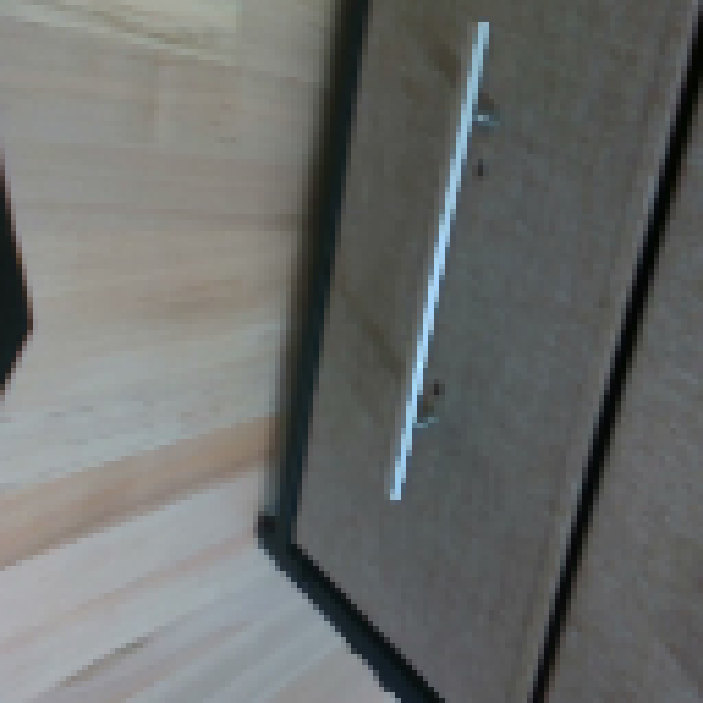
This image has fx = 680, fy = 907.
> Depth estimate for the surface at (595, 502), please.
The depth is 14.8in.
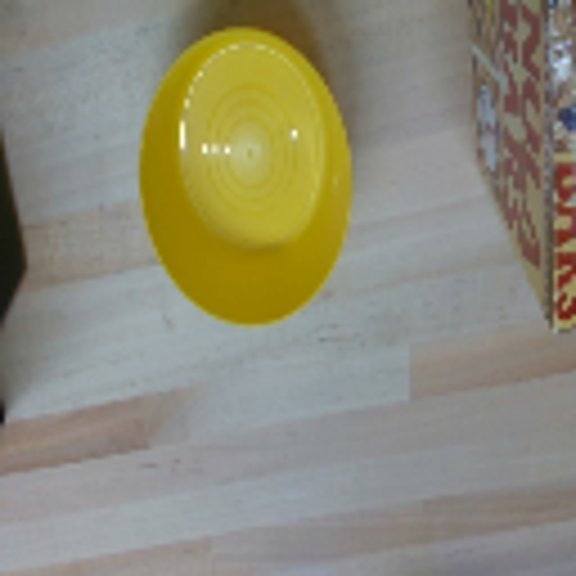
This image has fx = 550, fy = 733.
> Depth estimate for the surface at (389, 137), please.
The depth is 13.1in.
